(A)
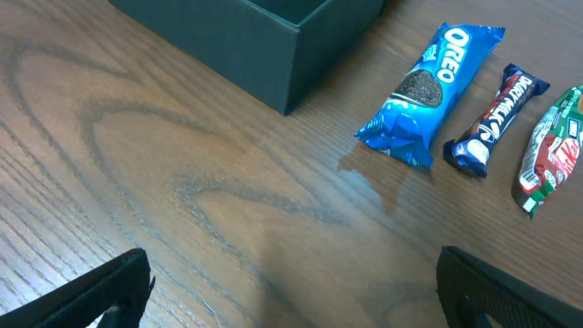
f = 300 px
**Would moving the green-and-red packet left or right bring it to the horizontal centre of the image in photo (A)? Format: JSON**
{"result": "left"}

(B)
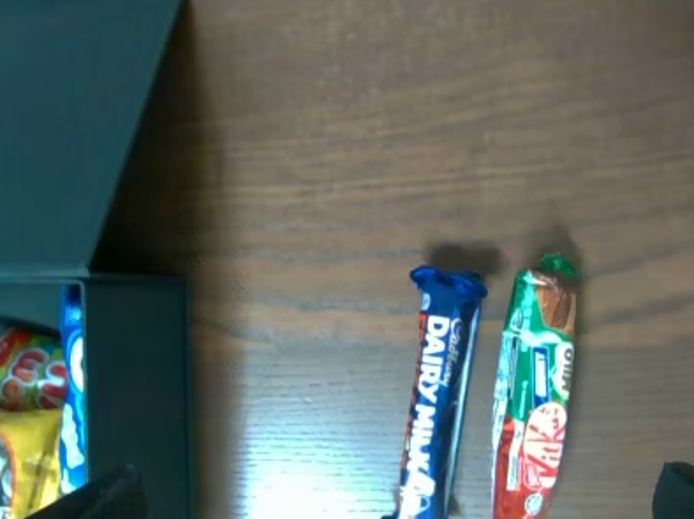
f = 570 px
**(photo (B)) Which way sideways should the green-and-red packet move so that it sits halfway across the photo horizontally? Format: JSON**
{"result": "left"}

